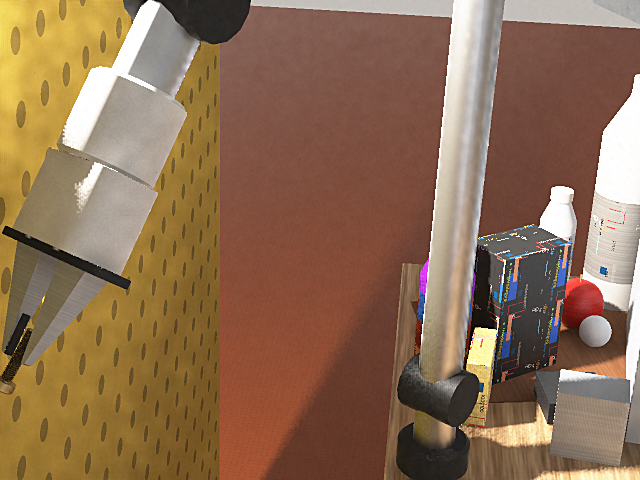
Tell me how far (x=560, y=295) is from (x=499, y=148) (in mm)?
2687

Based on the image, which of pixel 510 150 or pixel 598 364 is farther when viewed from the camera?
pixel 510 150

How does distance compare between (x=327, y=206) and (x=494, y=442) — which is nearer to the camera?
(x=494, y=442)

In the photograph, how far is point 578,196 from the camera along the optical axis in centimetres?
359.7

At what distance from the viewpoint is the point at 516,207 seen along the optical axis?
3494 millimetres

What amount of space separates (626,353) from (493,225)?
6.389 ft

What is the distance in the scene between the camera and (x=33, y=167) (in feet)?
2.755

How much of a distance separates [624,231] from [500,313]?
280 millimetres

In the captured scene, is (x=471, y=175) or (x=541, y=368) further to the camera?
(x=541, y=368)

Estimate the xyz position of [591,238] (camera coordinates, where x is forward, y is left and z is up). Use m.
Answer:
(1.530, -0.364, 0.002)

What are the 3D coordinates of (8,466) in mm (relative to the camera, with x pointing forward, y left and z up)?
(834, 227, -165)

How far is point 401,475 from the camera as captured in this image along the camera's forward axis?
1.179 m

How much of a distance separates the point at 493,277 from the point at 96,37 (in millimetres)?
553

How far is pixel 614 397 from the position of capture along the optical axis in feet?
3.891

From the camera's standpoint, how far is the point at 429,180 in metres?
3.679

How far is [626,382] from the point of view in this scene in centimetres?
121.5

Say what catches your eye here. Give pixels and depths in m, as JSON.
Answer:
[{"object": "bolt", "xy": [14, 366], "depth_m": 0.707}, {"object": "box", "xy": [483, 370], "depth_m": 1.235}]

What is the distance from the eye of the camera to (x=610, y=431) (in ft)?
3.916
